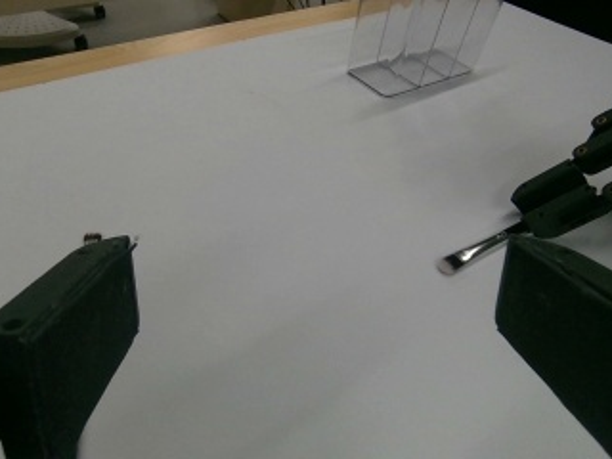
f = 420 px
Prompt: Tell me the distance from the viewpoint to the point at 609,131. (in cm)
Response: 26.5 cm

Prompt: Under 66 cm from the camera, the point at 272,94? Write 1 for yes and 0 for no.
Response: 1

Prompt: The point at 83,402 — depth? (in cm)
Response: 7.1 cm

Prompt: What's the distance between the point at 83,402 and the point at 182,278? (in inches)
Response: 6.1 in

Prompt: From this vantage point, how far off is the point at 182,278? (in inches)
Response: 8.8 in

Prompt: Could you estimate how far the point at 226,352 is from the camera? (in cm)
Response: 19.8 cm

